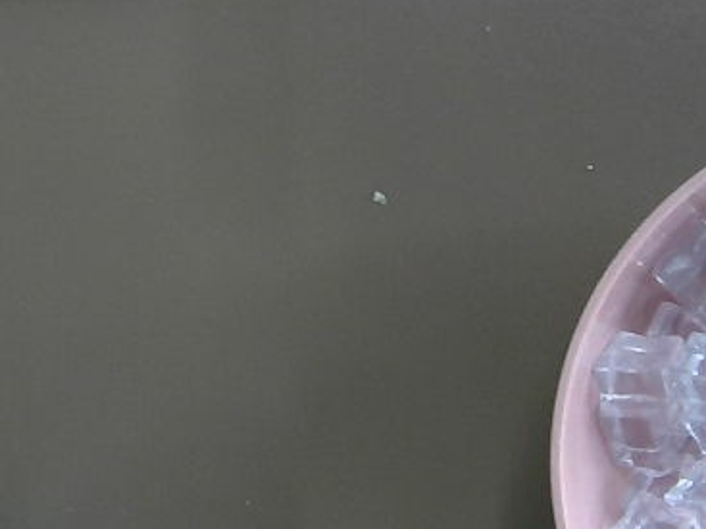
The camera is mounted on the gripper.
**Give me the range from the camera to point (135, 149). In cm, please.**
Approximately 38.6 cm.

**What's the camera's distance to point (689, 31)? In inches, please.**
The depth is 12.8 in.

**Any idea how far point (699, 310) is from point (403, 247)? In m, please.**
Somewhere around 0.125 m.

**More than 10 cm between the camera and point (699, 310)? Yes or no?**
yes

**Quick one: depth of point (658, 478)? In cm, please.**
The camera is 26.7 cm from point (658, 478).

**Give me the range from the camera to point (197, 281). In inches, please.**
14.9 in from the camera.

